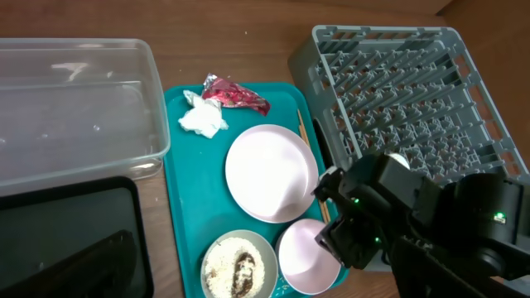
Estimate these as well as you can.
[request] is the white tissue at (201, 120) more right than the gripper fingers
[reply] nope
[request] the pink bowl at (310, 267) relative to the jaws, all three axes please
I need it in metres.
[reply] 0.079 m to the right, 0.324 m down and 0.264 m forward.
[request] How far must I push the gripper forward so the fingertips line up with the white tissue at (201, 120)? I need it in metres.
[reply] That'd be 0.376 m.
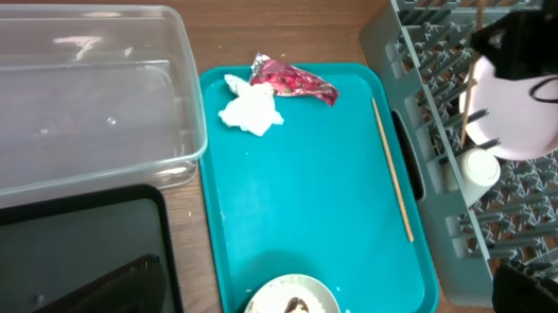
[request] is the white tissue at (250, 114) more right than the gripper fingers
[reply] nope
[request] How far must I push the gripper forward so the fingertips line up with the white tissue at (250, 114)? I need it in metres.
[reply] That'd be 0.374 m.
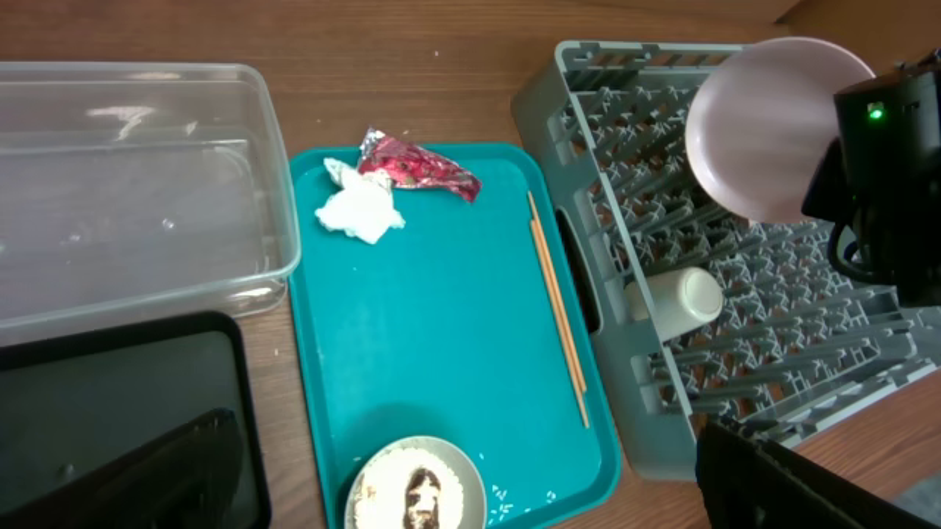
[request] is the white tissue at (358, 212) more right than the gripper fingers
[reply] nope
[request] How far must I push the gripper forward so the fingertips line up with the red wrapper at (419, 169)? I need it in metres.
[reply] That'd be 0.435 m.
